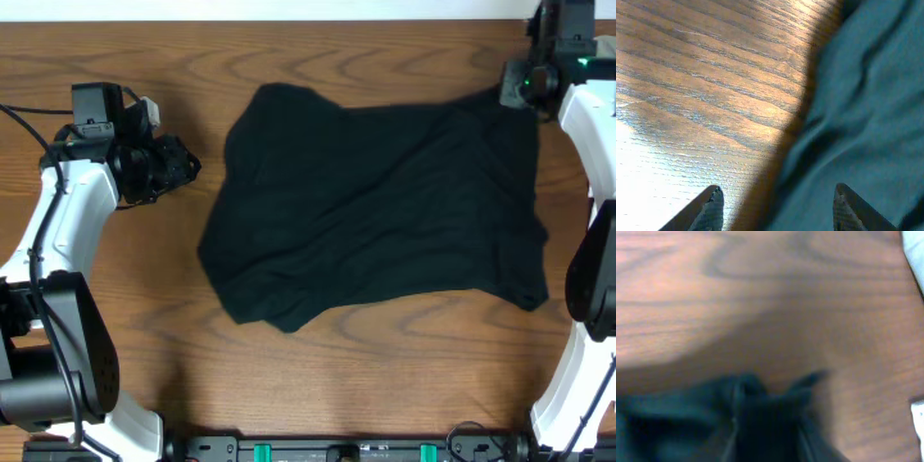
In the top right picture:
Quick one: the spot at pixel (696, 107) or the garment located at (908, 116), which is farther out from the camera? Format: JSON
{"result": "garment located at (908, 116)"}
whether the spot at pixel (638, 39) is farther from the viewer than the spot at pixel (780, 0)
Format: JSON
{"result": false}
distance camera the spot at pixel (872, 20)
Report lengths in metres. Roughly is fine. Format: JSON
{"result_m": 0.22}
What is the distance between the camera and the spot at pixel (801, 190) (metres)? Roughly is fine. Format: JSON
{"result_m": 0.21}
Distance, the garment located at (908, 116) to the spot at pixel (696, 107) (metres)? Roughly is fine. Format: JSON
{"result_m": 0.21}
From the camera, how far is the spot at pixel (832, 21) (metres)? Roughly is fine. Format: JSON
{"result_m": 0.20}
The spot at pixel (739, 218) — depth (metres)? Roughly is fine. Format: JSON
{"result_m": 0.19}
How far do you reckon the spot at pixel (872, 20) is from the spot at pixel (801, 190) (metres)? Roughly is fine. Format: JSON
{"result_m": 0.16}
